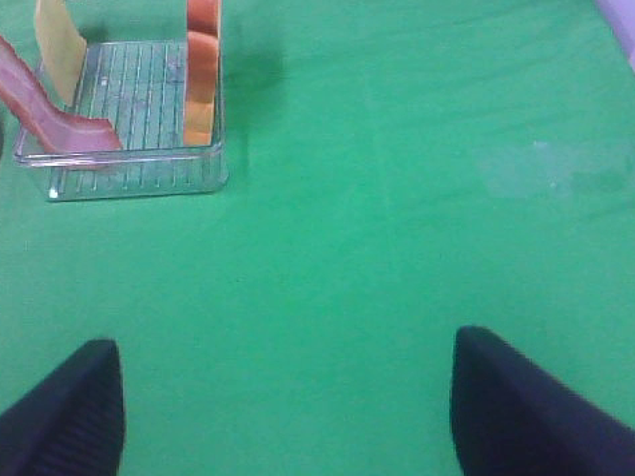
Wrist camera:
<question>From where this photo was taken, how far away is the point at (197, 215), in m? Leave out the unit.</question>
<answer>0.442</answer>
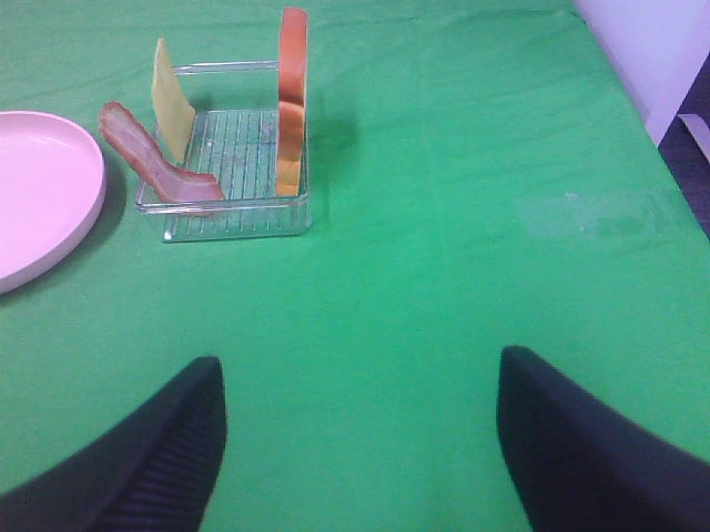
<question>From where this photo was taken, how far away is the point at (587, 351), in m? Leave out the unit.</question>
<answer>0.390</answer>
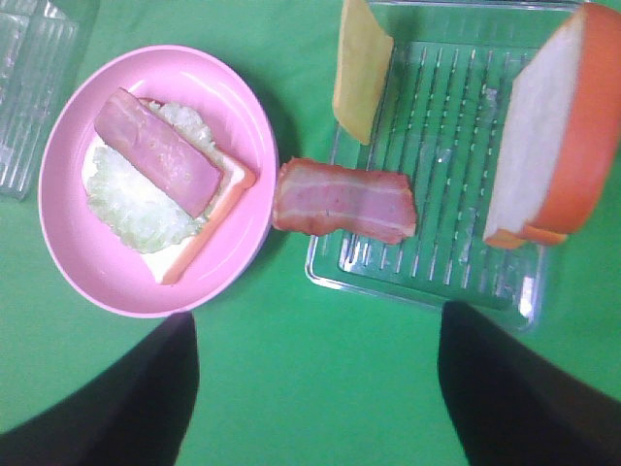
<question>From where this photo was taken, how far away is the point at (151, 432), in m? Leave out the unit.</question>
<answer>0.089</answer>
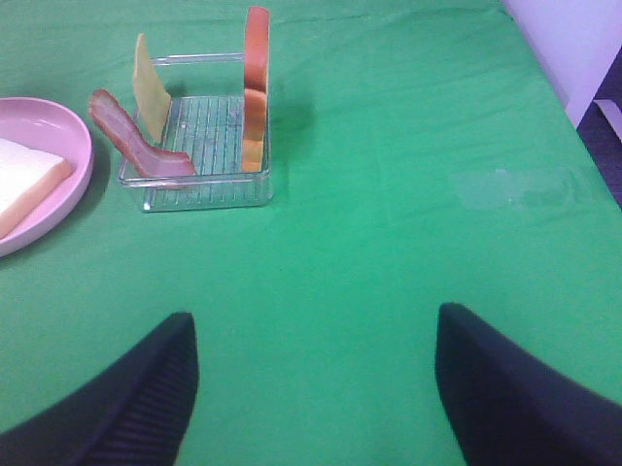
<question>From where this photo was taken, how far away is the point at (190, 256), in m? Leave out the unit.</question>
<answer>0.423</answer>
